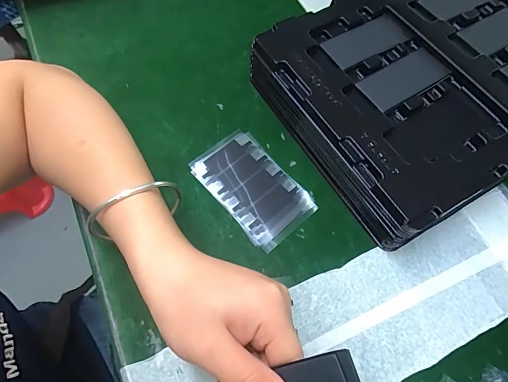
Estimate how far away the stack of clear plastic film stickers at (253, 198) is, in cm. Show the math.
Opposite edges: (215, 144), (292, 231)
True size ≈ 10.4 cm
Size in pixels = √((292 - 215)² + (231 - 144)²) = 116 px
Focal length ≈ 350 px
Distance from the camera = focal length · true size / size in pixels = 350 · 10.4 / 116 = 31.4 cm
